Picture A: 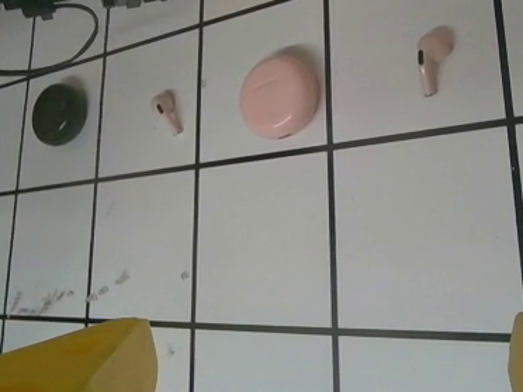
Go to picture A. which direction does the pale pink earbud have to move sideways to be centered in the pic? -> left
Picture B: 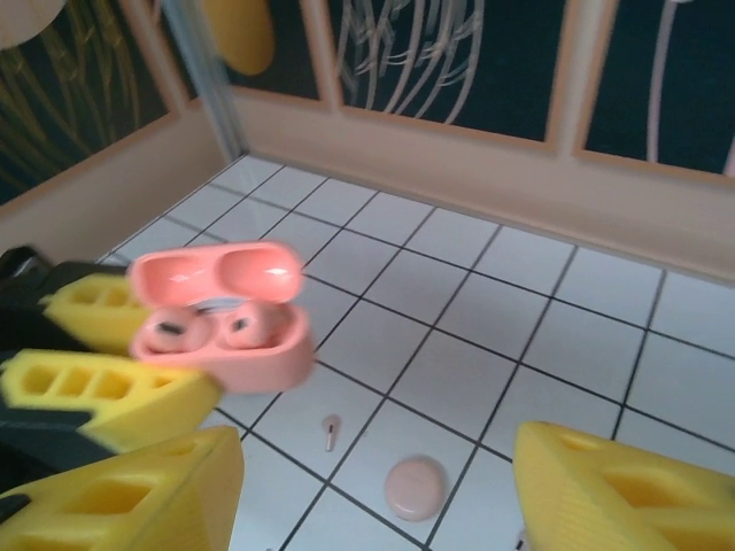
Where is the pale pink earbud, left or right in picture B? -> left
